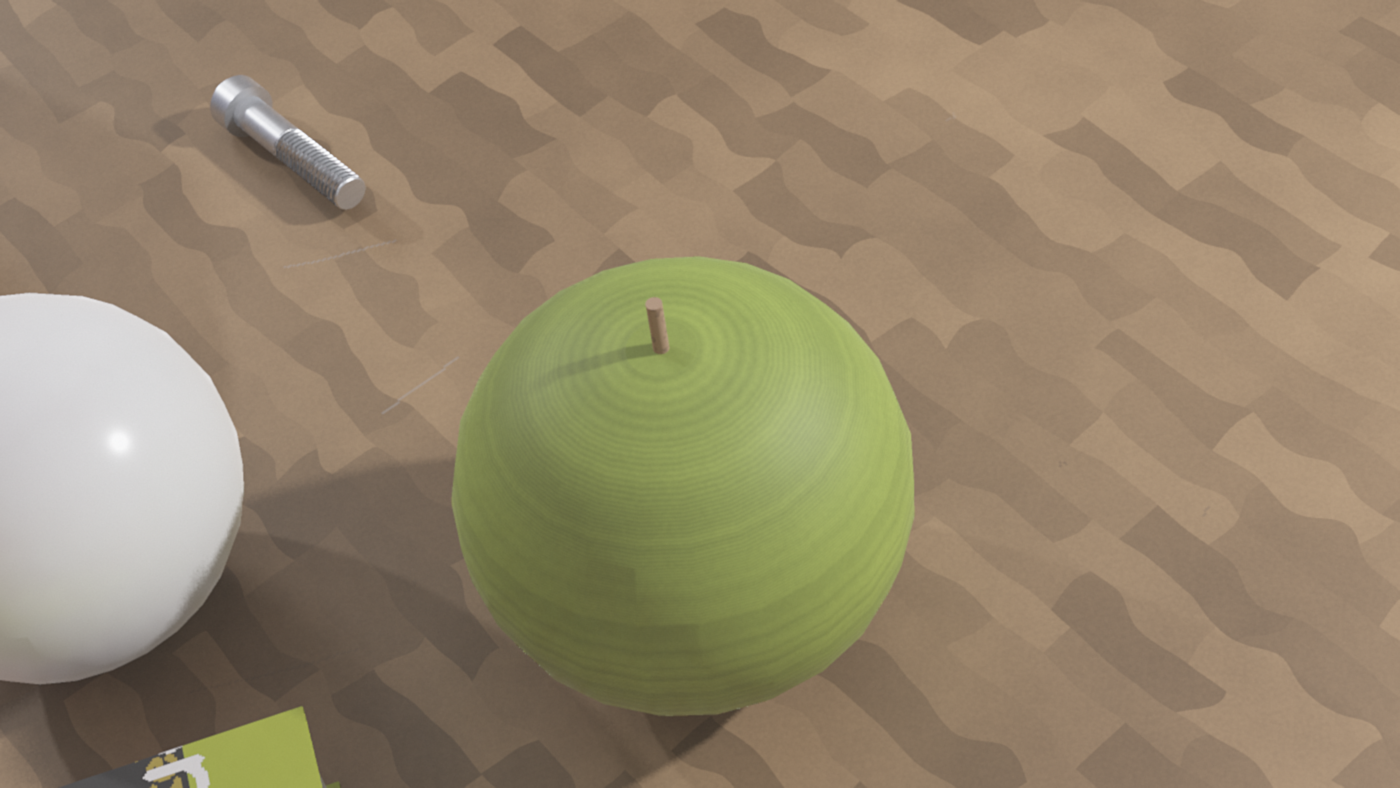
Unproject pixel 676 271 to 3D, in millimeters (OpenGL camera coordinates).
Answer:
(-4, 19, -316)

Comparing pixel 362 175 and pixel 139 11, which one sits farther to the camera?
pixel 139 11

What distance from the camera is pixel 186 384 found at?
334 mm

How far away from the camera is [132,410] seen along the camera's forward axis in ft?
1.052

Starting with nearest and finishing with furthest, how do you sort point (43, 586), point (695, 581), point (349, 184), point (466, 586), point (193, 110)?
point (695, 581) < point (43, 586) < point (466, 586) < point (349, 184) < point (193, 110)

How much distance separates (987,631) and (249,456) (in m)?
0.146

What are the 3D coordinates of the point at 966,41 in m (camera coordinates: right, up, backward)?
(0.059, 0.078, -0.442)

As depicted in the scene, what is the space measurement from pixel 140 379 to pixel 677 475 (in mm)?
95

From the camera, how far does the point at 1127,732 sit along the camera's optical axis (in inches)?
13.05

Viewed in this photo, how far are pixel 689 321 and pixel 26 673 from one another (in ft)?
0.413

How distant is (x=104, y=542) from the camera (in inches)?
12.43

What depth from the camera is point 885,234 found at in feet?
1.336

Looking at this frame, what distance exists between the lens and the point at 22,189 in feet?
1.442

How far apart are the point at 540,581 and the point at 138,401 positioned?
75mm

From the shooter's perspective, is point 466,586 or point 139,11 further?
point 139,11

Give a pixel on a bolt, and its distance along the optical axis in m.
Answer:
(283, 139), 0.428 m

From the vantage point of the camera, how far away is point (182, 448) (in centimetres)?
32.6

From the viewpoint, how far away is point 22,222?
1.421ft
